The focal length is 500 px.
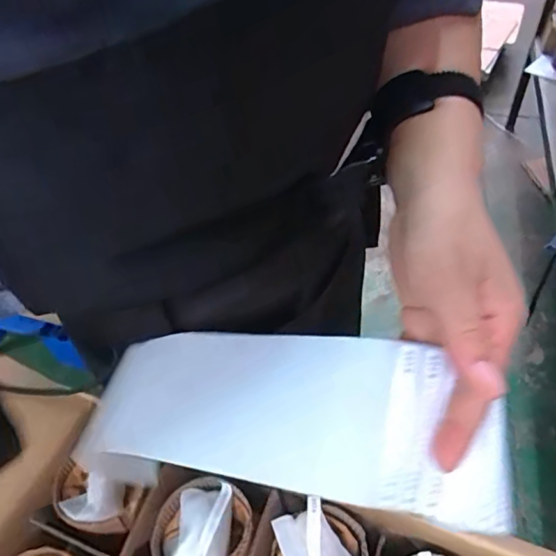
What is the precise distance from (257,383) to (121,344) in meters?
0.185

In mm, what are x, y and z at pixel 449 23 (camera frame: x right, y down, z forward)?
(108, -159, 311)

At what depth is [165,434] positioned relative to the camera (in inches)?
11.13

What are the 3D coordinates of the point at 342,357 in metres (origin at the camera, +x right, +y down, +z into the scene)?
(0.035, 0.043, 0.269)

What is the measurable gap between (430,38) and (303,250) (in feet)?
0.611

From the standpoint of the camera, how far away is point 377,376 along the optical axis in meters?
0.259

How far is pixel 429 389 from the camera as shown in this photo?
259mm

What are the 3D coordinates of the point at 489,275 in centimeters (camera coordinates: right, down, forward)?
(10.2, -0.1, 23.8)

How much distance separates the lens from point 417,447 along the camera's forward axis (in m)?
0.253

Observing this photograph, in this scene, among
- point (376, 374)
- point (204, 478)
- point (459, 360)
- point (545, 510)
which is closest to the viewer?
point (459, 360)

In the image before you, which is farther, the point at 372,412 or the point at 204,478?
the point at 204,478

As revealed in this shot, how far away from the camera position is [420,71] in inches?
12.03

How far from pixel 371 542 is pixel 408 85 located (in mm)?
343

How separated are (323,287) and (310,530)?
0.201m

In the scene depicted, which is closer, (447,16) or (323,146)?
(323,146)

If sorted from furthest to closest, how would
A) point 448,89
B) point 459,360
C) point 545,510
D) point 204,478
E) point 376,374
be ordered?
point 545,510 → point 204,478 → point 448,89 → point 376,374 → point 459,360

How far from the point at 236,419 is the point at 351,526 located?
0.680 feet

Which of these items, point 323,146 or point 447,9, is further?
point 447,9

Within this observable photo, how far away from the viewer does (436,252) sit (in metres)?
0.245

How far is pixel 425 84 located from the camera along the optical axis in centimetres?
29.9

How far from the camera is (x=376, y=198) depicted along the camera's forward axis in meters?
0.584

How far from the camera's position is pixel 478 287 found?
23.6 centimetres

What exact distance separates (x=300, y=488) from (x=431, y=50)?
0.268 m
